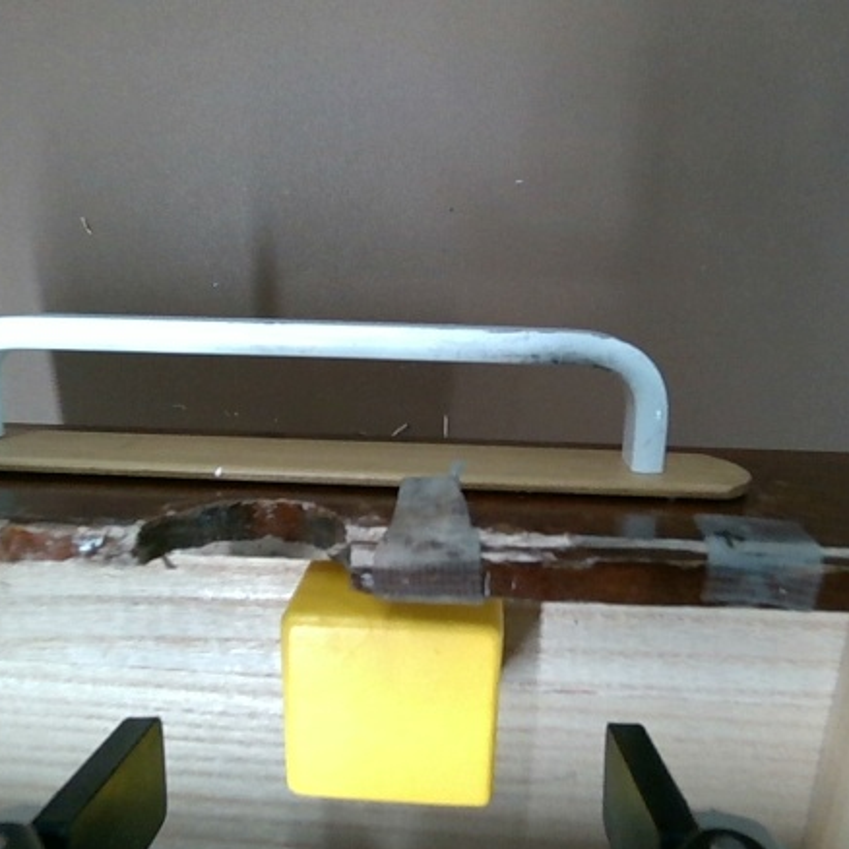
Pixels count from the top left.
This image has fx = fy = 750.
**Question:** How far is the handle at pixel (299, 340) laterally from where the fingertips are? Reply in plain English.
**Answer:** Best guess: 0.8 inches to the left.

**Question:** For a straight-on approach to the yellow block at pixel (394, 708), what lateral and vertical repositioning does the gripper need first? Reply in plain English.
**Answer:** 0.0 inches to the right and 0.2 inches up to line up with the yellow block at pixel (394, 708).

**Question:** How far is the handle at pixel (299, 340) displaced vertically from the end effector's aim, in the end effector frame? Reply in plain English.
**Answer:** Moving 3.4 inches up aligns it.

